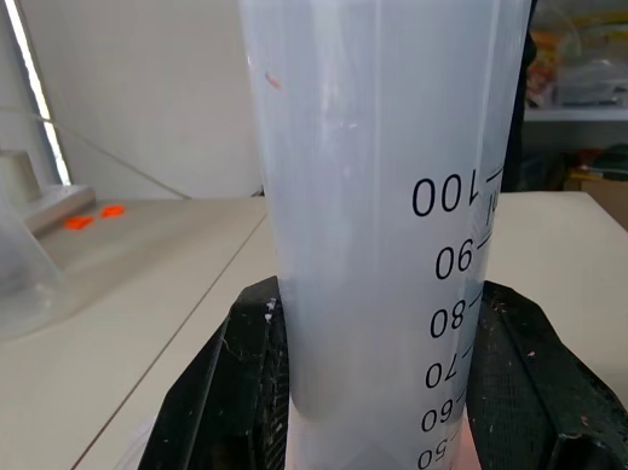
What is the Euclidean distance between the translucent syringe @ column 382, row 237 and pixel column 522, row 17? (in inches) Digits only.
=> 1.4
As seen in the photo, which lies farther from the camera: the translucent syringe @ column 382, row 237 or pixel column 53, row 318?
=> pixel column 53, row 318
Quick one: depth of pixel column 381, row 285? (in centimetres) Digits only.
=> 6.9
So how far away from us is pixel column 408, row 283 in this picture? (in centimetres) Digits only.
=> 6.9
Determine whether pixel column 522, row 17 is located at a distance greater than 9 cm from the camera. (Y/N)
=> N
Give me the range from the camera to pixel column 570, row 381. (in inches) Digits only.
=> 2.5
